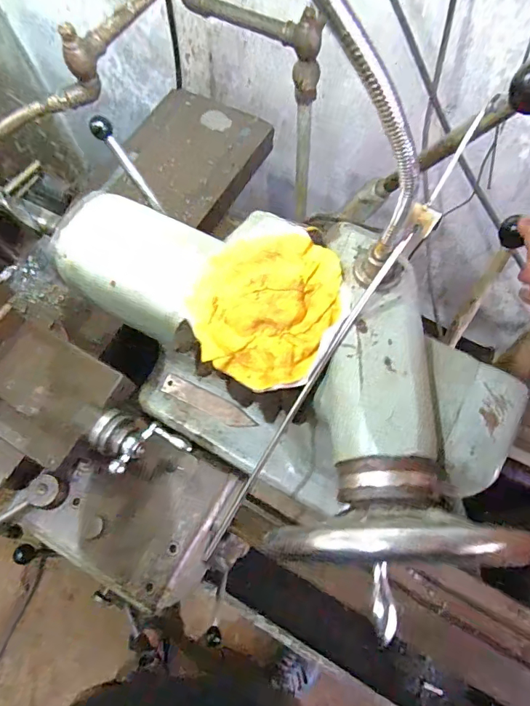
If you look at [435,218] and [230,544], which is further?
[230,544]

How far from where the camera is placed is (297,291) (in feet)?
1.34

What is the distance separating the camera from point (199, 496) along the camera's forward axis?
1.965ft

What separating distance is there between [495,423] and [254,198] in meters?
1.06

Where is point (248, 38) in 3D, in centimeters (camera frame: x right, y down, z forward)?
(-3.6, -66.5, 96.9)

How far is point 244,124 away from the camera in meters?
0.79

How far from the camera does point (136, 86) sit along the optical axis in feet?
4.14

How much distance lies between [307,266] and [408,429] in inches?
6.98

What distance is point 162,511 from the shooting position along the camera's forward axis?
0.59m

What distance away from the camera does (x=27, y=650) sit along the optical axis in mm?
1186

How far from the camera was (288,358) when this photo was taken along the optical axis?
393mm

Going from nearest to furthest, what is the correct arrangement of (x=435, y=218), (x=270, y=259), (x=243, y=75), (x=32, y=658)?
(x=435, y=218) → (x=270, y=259) → (x=243, y=75) → (x=32, y=658)

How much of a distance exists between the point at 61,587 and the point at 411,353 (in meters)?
1.33

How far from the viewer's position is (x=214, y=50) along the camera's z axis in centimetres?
102.2

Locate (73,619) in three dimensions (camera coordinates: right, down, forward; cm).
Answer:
(-55.3, 77.0, 124.8)

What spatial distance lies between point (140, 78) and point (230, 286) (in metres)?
1.10

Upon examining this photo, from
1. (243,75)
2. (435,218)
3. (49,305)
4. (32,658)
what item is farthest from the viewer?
(32,658)

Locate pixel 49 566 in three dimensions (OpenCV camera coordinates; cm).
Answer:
(-63.3, 62.7, 127.1)

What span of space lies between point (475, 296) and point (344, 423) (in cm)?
34.5

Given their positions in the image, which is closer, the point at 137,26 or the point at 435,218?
the point at 435,218

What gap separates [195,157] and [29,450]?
53.9 centimetres

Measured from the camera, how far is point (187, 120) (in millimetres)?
802

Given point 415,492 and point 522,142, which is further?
point 522,142
